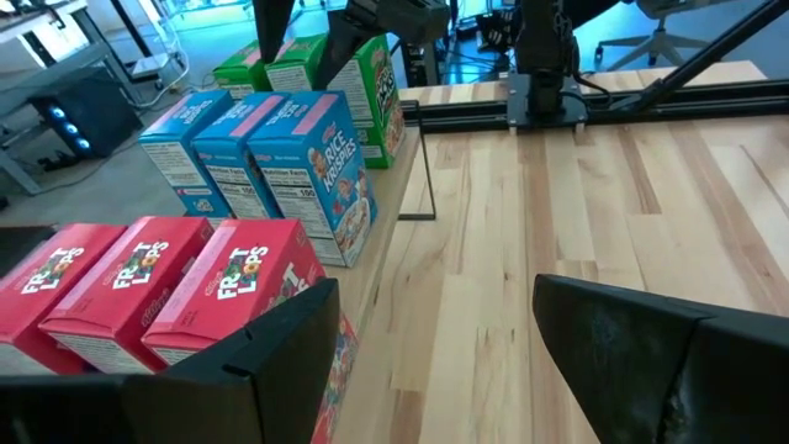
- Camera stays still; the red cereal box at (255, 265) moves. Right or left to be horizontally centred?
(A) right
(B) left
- (A)
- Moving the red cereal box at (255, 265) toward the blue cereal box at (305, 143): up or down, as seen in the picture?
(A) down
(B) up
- (B)
